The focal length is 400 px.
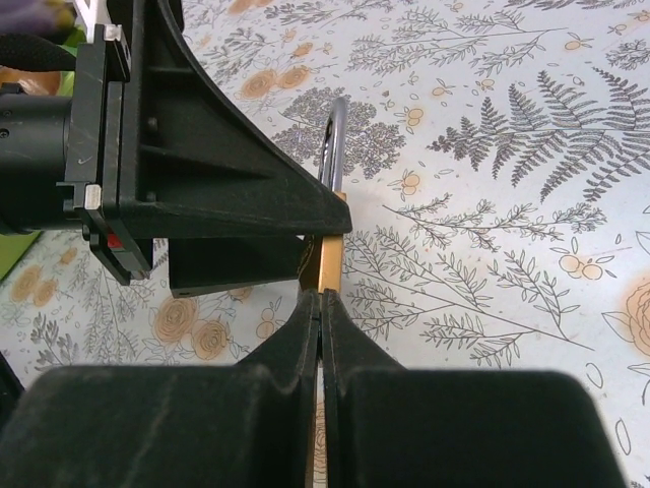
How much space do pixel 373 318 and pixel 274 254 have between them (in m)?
0.067

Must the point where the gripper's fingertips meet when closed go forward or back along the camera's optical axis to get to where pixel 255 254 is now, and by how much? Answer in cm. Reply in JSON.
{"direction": "forward", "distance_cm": 6.1}

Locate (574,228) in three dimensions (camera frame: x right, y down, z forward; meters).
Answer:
(0.130, -0.011, 0.206)

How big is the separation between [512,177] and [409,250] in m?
0.074

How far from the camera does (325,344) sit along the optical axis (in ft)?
0.312

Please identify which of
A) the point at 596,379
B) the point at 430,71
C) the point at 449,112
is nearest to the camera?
the point at 596,379

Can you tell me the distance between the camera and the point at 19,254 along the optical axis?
16.26 inches

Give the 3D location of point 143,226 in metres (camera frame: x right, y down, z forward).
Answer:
(-0.058, -0.007, 0.127)

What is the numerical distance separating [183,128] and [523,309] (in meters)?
0.176

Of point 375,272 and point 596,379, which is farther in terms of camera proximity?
point 375,272

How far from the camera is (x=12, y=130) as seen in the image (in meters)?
0.145

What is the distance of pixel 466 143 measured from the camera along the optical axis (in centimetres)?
25.8

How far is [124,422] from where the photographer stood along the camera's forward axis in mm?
32

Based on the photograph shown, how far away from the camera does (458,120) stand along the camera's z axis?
0.270m

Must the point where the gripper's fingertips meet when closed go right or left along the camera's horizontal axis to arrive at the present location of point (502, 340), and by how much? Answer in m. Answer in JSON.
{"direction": "right", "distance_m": 0.088}

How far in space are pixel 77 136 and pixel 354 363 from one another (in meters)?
0.123

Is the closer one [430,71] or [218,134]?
[218,134]

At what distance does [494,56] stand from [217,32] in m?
0.348

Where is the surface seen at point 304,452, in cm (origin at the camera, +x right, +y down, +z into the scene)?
(-0.3, 3.1, 6.0)

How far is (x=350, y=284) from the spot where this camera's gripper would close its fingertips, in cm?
9.6

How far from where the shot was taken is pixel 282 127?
0.343m

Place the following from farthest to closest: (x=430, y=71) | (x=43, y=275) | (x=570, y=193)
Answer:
(x=43, y=275), (x=430, y=71), (x=570, y=193)

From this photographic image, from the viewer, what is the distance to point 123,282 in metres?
0.179

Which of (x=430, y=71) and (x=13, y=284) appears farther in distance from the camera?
(x=13, y=284)

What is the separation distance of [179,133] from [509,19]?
0.902 ft

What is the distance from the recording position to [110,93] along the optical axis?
0.132 metres

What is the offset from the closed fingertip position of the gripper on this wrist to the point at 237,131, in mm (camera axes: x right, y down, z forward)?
(-33, -64, 4)
